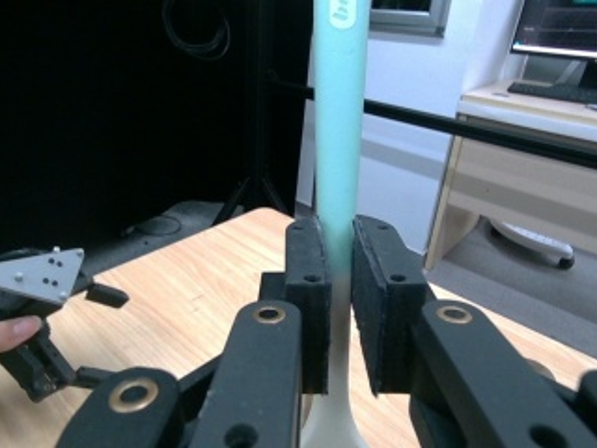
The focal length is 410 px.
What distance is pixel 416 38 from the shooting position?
4.603 ft

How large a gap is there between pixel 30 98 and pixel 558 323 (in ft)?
6.165

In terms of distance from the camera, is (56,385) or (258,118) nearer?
(56,385)

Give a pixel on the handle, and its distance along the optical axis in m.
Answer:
(340, 112), 0.090 m

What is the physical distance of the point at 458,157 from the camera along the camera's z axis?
1.483 meters

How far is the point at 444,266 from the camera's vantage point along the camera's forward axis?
1739mm

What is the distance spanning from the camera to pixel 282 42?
1.494 metres

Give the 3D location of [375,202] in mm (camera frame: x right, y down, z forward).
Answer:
(333, -92, 1743)

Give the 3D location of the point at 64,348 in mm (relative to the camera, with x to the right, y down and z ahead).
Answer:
(-279, 148, 483)

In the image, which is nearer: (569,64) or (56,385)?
(56,385)

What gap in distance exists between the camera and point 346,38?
8.4 centimetres

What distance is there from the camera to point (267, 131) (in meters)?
1.670

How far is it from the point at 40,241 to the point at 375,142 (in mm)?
1278

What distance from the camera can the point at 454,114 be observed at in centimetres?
141.0

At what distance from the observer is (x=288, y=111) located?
158.6 centimetres

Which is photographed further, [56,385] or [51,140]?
[51,140]

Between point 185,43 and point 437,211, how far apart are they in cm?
112.9
